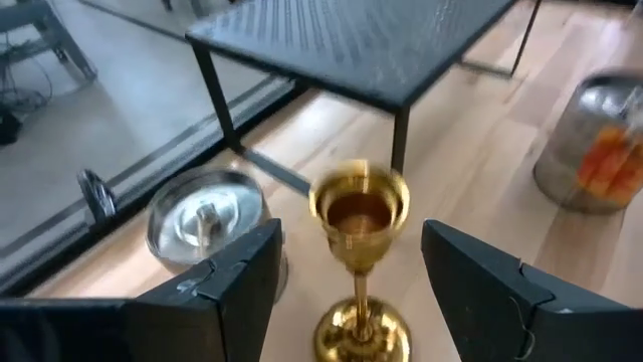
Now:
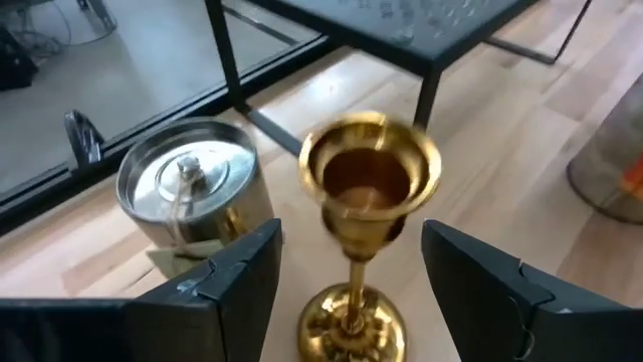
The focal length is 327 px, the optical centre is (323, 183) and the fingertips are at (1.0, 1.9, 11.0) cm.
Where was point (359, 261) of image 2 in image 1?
[360, 275]
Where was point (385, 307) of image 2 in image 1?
[389, 315]
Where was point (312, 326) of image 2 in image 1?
[327, 341]
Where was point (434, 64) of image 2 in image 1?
[403, 107]
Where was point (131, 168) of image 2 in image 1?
[154, 218]
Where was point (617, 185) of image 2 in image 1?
[574, 182]
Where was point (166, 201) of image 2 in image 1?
[189, 244]
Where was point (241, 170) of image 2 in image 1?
[251, 208]
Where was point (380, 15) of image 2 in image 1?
[352, 65]
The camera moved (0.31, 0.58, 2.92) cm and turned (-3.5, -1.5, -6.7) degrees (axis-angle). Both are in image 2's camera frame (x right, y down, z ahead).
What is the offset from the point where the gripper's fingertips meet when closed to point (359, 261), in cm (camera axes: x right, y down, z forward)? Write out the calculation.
Match in image 1: (360, 275)
Lens distortion: small
With the camera's turn undone = (360, 275) rotated by (3.5, 1.5, 6.7) degrees = (358, 258)
Parallax in y = 258 - 261 = -3 px, too small to triangulate
Depth ≈ 9.6 cm
Right of the camera = (x - centre x) * depth / focal length = (359 - 323) * 9.6 / 327 = 1.1 cm
Down from the camera = (y - centre y) * depth / focal length = (261 - 183) * 9.6 / 327 = 2.3 cm
From the fingertips = (right, down, depth) - fingertips = (1.1, 2.3, 9.6) - (1.0, 1.9, 11.0) = (0.1, 0.4, -1.4) cm
Between the fingers? yes
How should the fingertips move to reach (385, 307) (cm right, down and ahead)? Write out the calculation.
Match in image 1: (389, 315)
Lens distortion: small
With the camera's turn undone = (389, 315) rotated by (3.5, 1.5, 6.7) degrees = (382, 300)
Parallax in y = 300 - 307 = -7 px, too small to triangulate
Depth ≈ 19.0 cm
Right of the camera = (x - centre x) * depth / focal length = (385 - 323) * 19.0 / 327 = 3.6 cm
Down from the camera = (y - centre y) * depth / focal length = (307 - 183) * 19.0 / 327 = 7.2 cm
From the fingertips = (right, down, depth) - fingertips = (3.6, 7.2, 19.0) - (1.0, 1.9, 11.0) = (2.6, 5.3, 8.0) cm
Between the fingers? no
